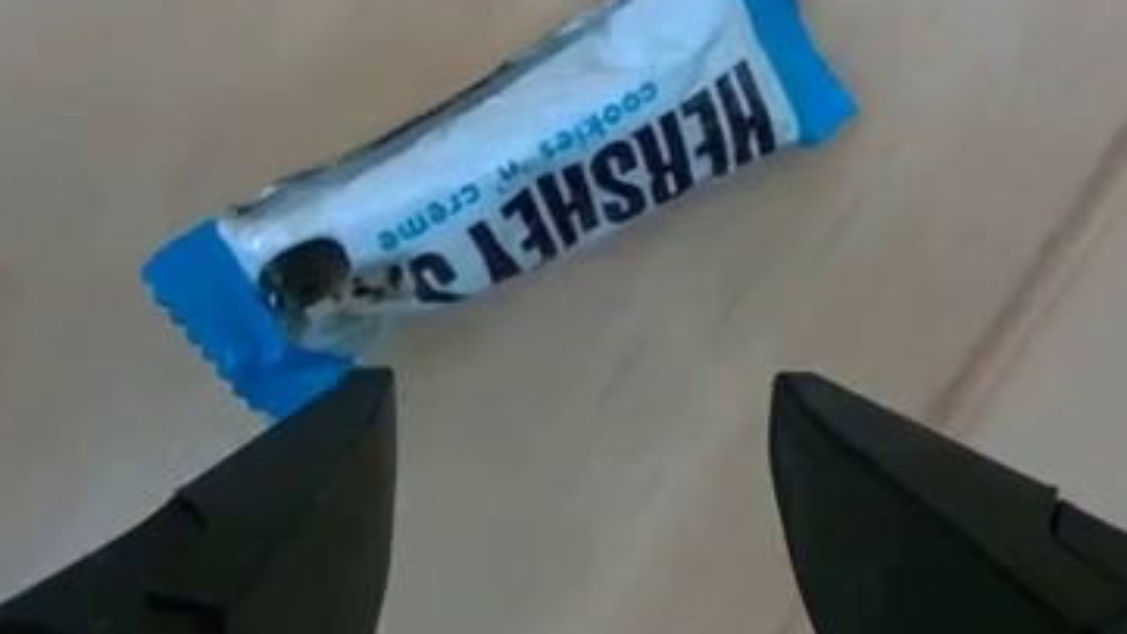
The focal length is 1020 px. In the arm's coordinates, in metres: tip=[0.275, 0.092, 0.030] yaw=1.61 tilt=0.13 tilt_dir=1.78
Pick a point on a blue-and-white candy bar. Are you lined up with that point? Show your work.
Blue-and-white candy bar: pixel (504, 201)
Where the gripper would land: (531, 283)
Offset right in the image ≈ -0.007 m
Offset up in the image ≈ 0.019 m
Image right, in the arm's axes = (cos(yaw), sin(yaw)) = (cos(1.61), sin(1.61)) = (-0.039, 0.999)
Image up, in the arm's axes = (-sin(yaw), cos(yaw)) = (-0.999, -0.039)
Move = offset right × image right + offset up × image up = -0.007 × (-0.039, 0.999) + 0.019 × (-0.999, -0.039) = (-0.019, -0.008) m
Target = tip + move = (0.275, 0.092) + (-0.019, -0.008) = (0.256, 0.084) m
Length of the move = √((-0.019)² + (-0.008)²) = 0.021 m
Lined up (within 0.02 m)? 0.021 ≥ 0.02, so no
